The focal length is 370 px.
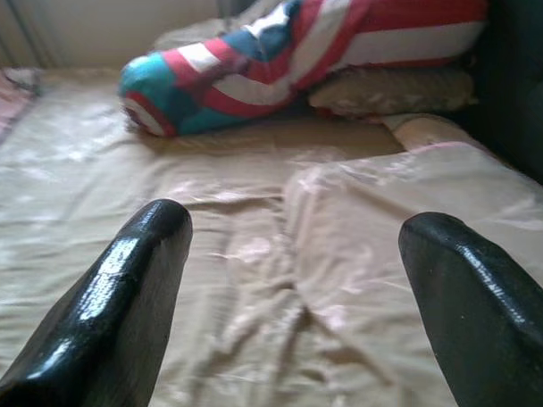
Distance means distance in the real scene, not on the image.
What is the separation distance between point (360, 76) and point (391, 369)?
0.681 metres

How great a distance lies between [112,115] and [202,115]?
0.289 meters

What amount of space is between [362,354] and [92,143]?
78.7cm

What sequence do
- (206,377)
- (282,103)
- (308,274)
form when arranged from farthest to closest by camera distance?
(282,103), (308,274), (206,377)

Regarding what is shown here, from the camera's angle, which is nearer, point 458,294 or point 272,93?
point 458,294

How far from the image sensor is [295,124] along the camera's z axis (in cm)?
91.9

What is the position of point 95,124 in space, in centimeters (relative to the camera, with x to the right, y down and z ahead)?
(-45.3, -20.3, 93.6)

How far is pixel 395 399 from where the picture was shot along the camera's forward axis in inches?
12.13

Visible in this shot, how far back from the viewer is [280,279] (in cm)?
54.6

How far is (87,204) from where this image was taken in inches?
27.34

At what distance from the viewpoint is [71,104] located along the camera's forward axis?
1021 mm

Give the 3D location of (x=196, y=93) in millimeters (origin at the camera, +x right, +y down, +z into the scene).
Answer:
(-170, -249, 825)

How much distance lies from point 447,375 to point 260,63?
0.828 meters

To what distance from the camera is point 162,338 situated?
8.5 centimetres

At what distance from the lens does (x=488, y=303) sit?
2.57 inches

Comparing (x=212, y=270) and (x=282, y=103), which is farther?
(x=282, y=103)

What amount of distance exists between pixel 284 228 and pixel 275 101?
1.224ft

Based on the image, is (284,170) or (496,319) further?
(284,170)

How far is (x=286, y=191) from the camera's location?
0.664m

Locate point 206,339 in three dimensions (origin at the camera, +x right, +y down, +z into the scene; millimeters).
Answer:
(-83, 175, 466)

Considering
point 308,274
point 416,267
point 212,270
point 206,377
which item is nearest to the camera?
point 416,267

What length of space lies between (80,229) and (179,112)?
1.137 ft

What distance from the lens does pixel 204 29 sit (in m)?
1.051
